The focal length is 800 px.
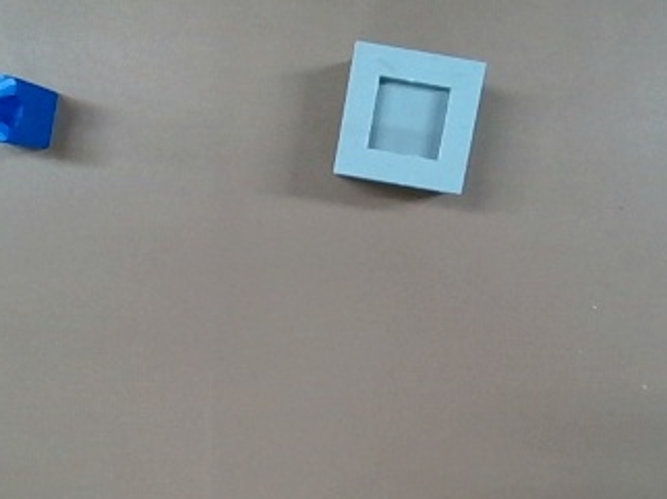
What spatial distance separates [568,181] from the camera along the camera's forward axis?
63.9cm

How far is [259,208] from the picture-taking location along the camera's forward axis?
63.7 cm

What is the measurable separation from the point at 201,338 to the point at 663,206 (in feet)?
1.257

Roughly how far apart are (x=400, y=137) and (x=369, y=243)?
4.20 inches

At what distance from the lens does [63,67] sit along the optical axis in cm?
62.9

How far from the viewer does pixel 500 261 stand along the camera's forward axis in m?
0.642

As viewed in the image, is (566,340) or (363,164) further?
(566,340)

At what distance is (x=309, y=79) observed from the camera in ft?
2.074

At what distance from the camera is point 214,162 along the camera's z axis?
635 mm

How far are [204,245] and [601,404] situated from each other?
349 millimetres

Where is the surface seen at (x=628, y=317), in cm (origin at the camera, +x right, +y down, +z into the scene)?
(23.8, 5.6, 64.6)

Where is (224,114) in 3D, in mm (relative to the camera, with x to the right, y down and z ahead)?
(-85, -104, 633)

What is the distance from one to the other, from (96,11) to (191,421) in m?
0.332

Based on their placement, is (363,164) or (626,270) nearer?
(363,164)

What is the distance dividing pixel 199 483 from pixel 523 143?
0.380 metres

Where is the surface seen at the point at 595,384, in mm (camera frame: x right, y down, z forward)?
(214, 110, 649)

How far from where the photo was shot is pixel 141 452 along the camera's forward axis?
25.50 inches

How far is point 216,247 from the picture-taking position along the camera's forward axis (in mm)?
639

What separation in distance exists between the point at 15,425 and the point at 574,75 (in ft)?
1.740

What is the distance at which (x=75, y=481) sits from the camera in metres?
0.649
